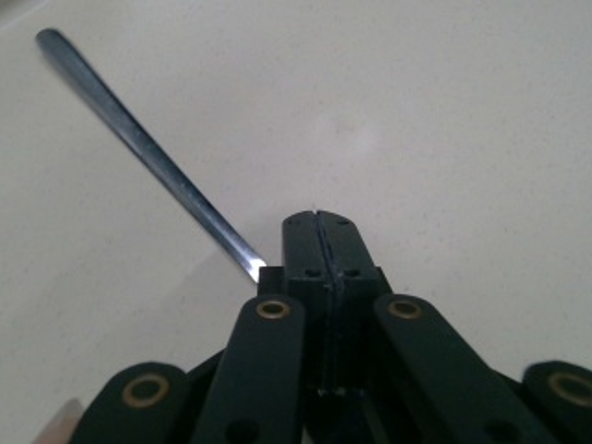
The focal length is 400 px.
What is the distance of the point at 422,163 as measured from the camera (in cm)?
13.2

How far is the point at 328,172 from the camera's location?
0.423 feet

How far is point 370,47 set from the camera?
0.150m

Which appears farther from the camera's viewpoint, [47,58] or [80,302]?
[47,58]

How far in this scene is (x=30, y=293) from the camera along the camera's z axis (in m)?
0.109

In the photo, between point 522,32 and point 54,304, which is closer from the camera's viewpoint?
point 54,304

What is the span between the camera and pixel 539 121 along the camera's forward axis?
0.460 feet

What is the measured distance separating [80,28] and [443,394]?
169 mm

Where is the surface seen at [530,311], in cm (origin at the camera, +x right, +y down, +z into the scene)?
(6.5, 2.5, 11.6)

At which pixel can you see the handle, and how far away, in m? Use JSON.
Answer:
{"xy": [148, 154], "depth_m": 0.128}

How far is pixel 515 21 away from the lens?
15.8 centimetres

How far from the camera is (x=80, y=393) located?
10.1 centimetres

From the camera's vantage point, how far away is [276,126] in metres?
0.135

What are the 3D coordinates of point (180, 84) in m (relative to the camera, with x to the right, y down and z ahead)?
(-0.041, -0.049, 0.140)

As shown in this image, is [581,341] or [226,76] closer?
[581,341]

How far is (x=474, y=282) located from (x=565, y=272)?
2.7 centimetres

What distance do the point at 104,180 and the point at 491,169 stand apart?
4.87 inches

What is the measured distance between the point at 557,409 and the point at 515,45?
14.2 cm
